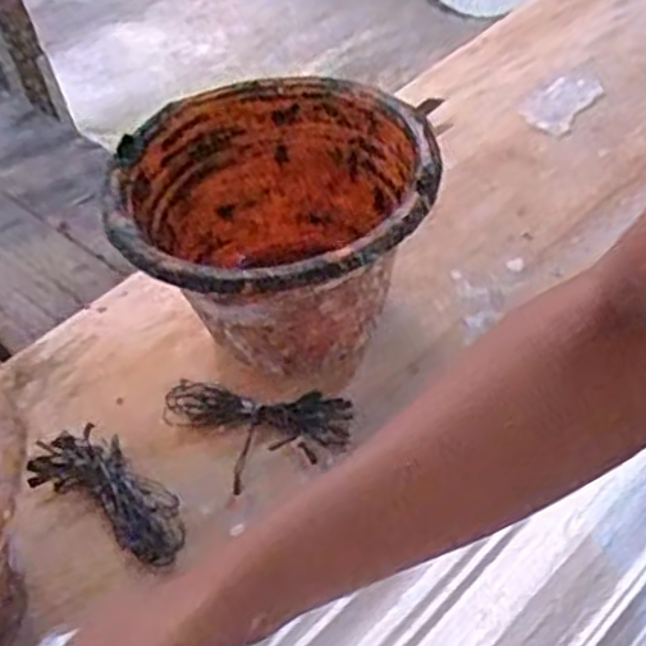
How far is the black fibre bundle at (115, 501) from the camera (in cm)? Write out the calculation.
Edge pixels: (36, 443), (183, 547)
Actual size: about 13.9 cm
Size in the image = sqrt((183 - 36)^2 + (547 - 443)^2) = 180 px
Focal length: about 900 px
Depth = focal length * actual size / size in the image = 900 * 13.9 / 180 = 69.5 cm
